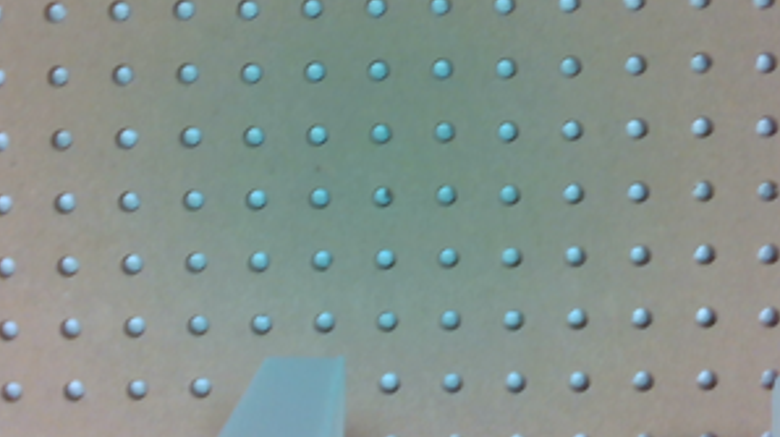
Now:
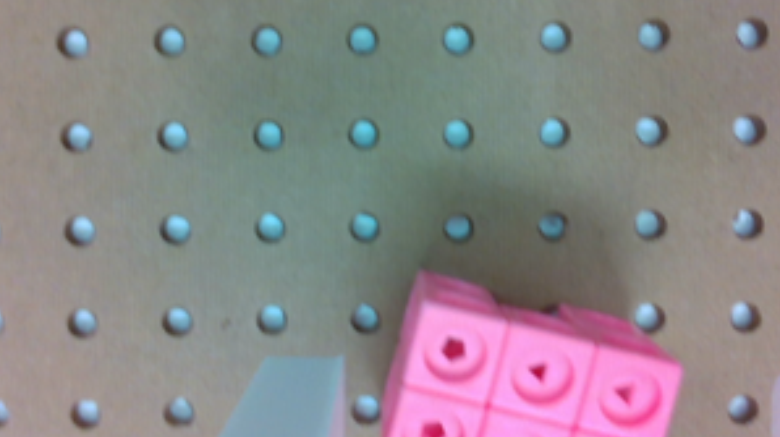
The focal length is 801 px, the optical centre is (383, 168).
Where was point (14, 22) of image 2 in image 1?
out of view
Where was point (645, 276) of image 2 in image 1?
out of view
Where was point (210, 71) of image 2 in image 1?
[103, 366]
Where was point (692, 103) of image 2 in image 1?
[426, 381]
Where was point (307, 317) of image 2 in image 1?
out of view
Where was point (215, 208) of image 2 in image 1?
out of view
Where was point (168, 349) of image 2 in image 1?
out of view
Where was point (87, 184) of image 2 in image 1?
out of view
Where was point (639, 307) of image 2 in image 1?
out of view
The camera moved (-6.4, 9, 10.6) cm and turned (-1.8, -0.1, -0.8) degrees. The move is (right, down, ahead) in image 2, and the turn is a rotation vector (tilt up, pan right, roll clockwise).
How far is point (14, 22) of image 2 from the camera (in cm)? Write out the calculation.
In image 1: out of view, so can't triangulate
Depth by eye ≈ 21.0 cm
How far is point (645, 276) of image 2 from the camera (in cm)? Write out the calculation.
In image 1: out of view, so can't triangulate
Depth by eye ≈ 21.3 cm
